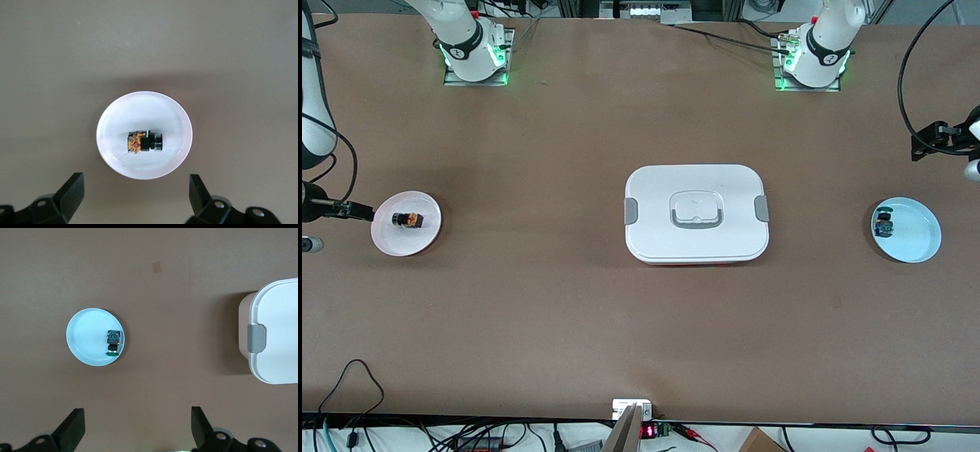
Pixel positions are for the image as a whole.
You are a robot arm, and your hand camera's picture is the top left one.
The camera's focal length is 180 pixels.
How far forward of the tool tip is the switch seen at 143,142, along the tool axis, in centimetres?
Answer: 17.3 centimetres
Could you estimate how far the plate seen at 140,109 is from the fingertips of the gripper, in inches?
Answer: 7.7 inches
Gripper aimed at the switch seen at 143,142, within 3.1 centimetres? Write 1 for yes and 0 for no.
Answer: 1
